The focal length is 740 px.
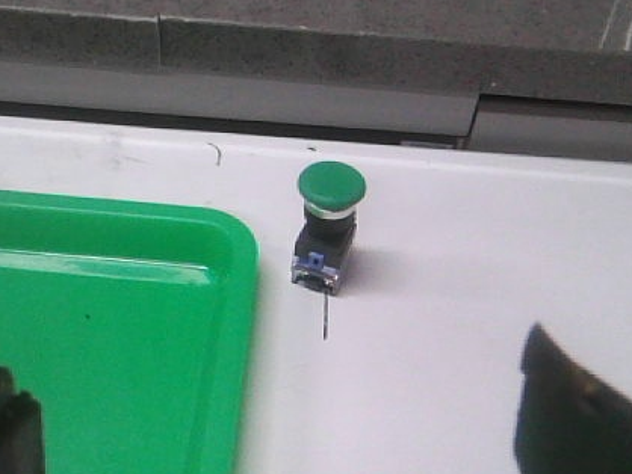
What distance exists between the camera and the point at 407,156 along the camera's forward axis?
55.6 centimetres

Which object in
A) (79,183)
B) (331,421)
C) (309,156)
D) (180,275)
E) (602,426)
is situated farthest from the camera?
(309,156)

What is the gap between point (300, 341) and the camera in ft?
1.38

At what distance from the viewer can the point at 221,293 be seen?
43.1 cm

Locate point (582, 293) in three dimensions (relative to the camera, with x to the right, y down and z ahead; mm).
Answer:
(161, 34, 471)

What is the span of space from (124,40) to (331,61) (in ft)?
0.47

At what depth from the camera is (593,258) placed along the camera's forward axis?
1.621 ft

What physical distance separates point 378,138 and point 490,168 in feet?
0.28

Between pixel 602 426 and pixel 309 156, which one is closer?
pixel 602 426

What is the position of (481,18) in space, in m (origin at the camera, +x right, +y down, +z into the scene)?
(0.114, -0.151, 0.522)

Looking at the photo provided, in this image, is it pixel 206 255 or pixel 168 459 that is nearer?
pixel 168 459

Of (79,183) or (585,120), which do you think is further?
(585,120)

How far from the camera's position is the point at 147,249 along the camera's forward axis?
1.477 feet

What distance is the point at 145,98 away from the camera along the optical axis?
551 mm

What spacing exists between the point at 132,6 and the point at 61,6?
4.8 centimetres

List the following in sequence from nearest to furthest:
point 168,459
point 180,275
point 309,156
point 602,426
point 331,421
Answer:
point 602,426 → point 168,459 → point 331,421 → point 180,275 → point 309,156

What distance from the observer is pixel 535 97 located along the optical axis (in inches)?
20.75

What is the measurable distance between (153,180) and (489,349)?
0.814ft

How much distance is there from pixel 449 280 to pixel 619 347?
0.326ft

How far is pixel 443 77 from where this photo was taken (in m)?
0.52

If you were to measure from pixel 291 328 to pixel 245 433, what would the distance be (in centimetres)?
7.3

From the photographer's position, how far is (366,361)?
1.369 feet

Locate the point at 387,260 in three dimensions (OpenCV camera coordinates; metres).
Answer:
(0.045, 0.015, 0.475)
